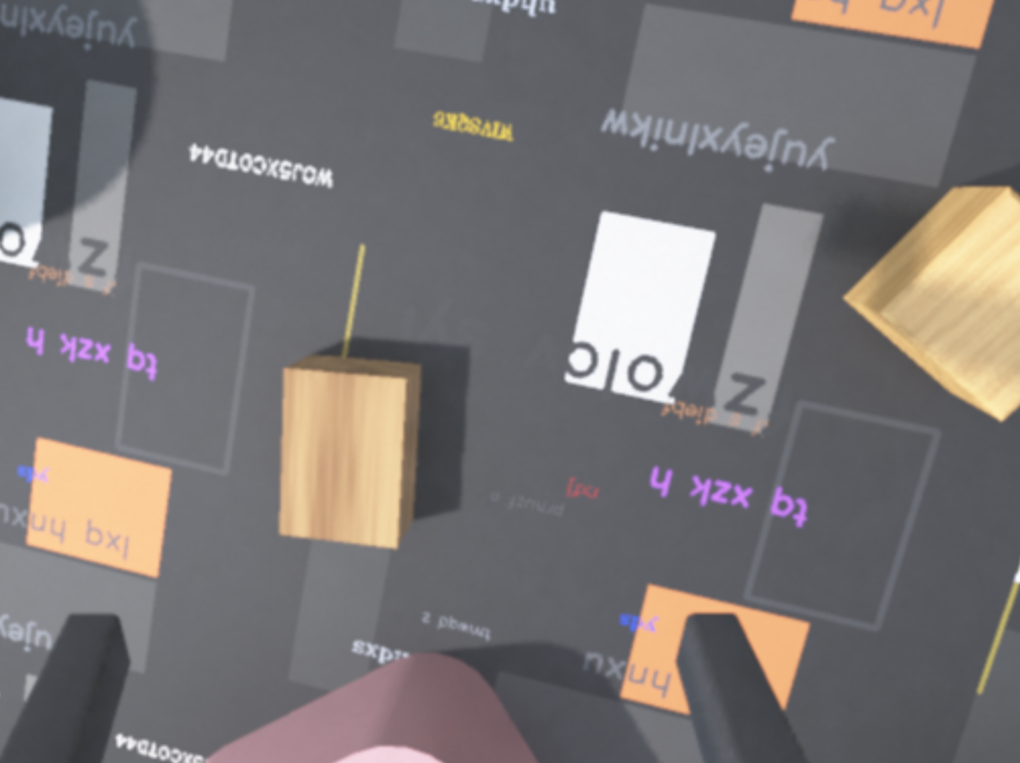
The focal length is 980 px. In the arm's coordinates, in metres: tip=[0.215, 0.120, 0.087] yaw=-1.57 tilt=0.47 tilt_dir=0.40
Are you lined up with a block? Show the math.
Block: pixel (349, 448)
Where the gripper would land: (512, 394)
Offset right in the picture: about -0.038 m
Offset up in the picture: about -0.011 m
Picture right, in the arm's axes = (cos(yaw), sin(yaw)) = (cos(-1.57), sin(-1.57)) = (0.001, -1.000)
Picture up, in the arm's axes = (-sin(yaw), cos(yaw)) = (1.000, 0.001)
Move = offset right * picture right + offset up * picture up = -0.038 * (0.001, -1.000) + (-0.011) * (1.000, 0.001) = (-0.011, 0.038) m
New position = tip + move = (0.215, 0.120) + (-0.011, 0.038) = (0.204, 0.158) m
Distance to move = sqrt((-0.011)^2 + 0.038^2) = 0.040 m
Lined up (within 0.02 m)? 0.040 >= 0.02, so no
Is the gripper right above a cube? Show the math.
Cube: pixel (978, 298)
Where the gripper would land: (512, 394)
Offset right in the picture: about 0.096 m
Offset up in the picture: about 0.031 m
Picture right, in the arm's axes = (cos(yaw), sin(yaw)) = (cos(-1.57), sin(-1.57)) = (0.001, -1.000)
Picture up, in the arm's axes = (-sin(yaw), cos(yaw)) = (1.000, 0.001)
Move = offset right * picture right + offset up * picture up = 0.096 * (0.001, -1.000) + 0.031 * (1.000, 0.001) = (0.031, -0.096) m
New position = tip + move = (0.215, 0.120) + (0.031, -0.096) = (0.246, 0.024) m
Distance to move = sqrt(0.031^2 + (-0.096)^2) = 0.101 m
Lined up (within 0.02 m)? 0.101 >= 0.02, so no
